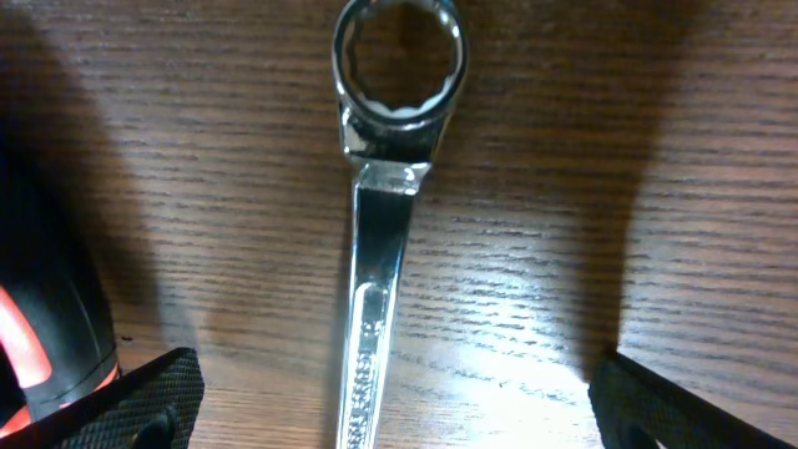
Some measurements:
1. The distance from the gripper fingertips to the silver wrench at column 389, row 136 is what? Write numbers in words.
six centimetres
